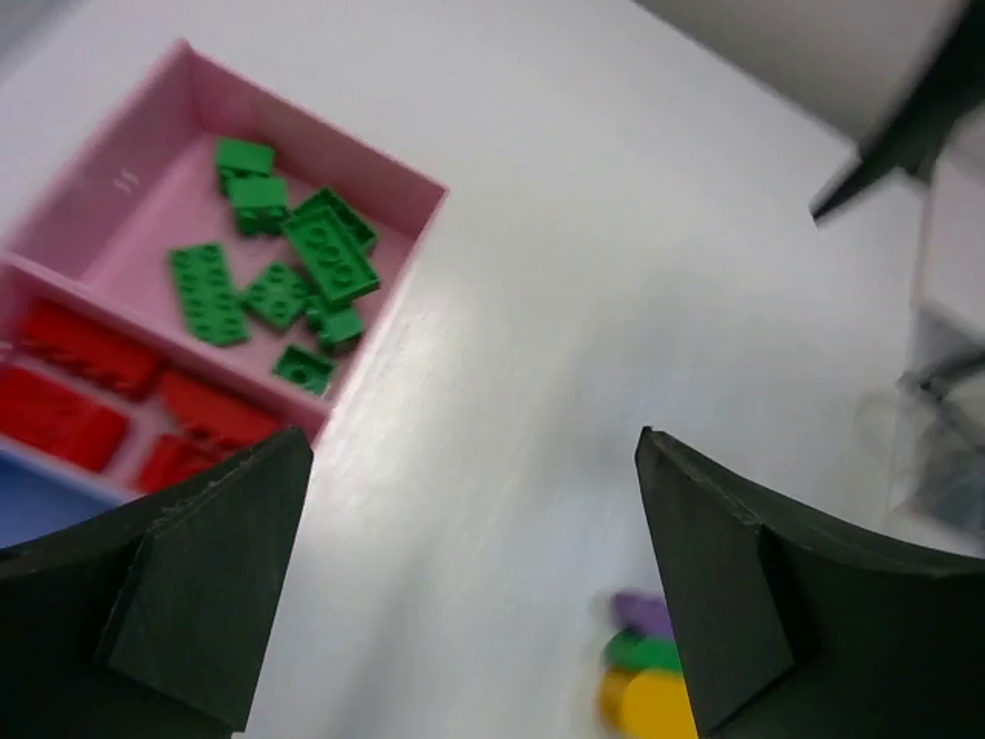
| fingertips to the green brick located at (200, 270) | 10.9 inches. |
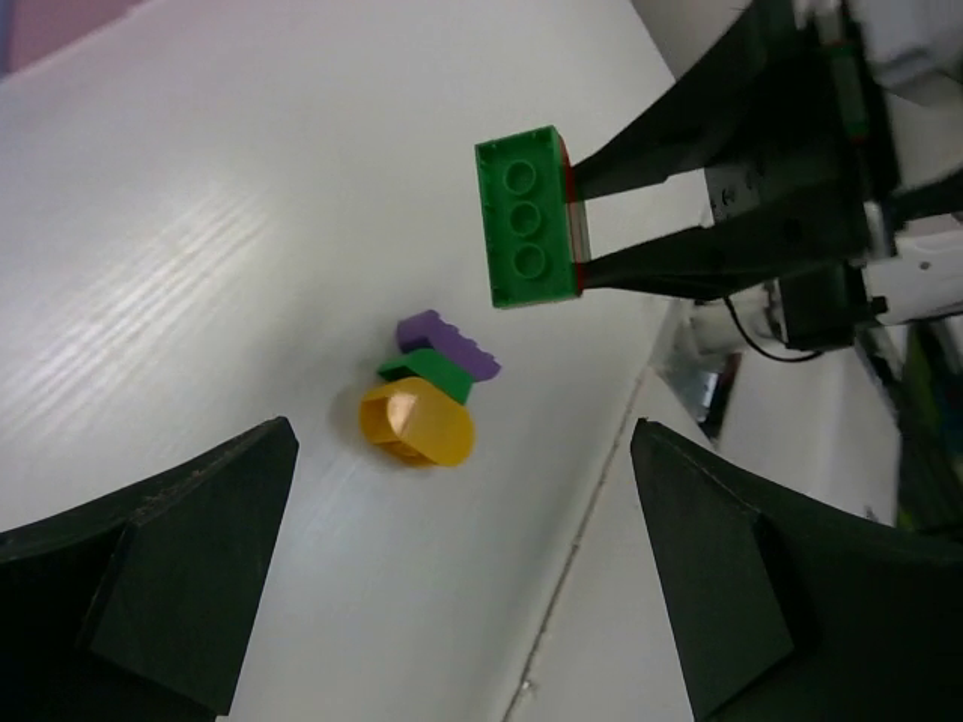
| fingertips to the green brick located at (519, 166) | 4.5 inches. |
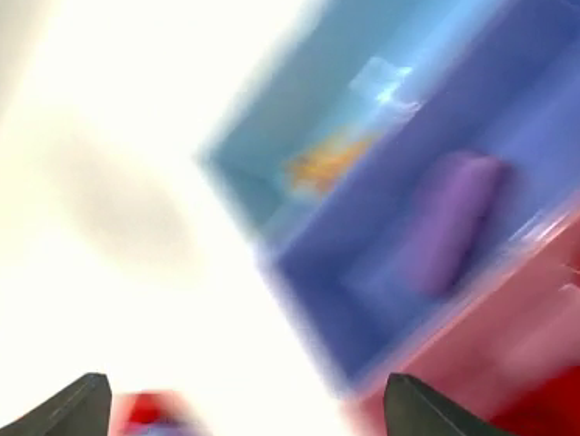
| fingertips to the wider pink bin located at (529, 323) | 5.6 inches. |
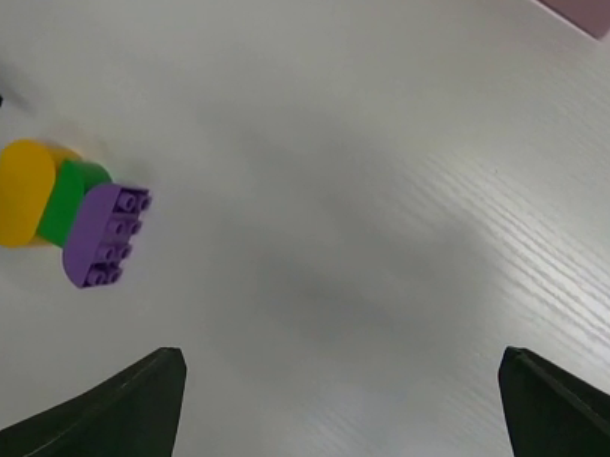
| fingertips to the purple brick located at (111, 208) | 8.9 inches. |
